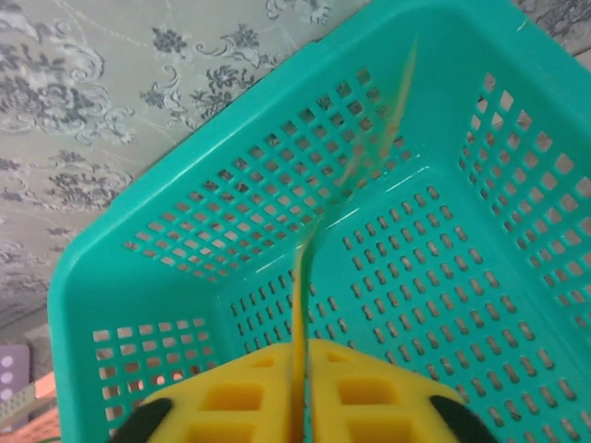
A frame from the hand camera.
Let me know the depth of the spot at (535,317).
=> 18.5cm
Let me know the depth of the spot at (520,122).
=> 14.1cm
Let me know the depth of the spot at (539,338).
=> 18.3cm
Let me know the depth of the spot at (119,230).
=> 19.8cm
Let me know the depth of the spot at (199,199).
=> 20.4cm
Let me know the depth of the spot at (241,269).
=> 26.2cm
